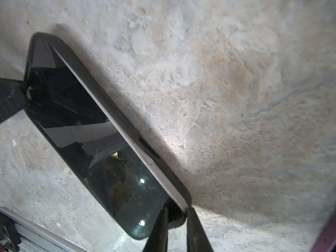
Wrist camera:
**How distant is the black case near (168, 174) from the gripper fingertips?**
roughly 3cm

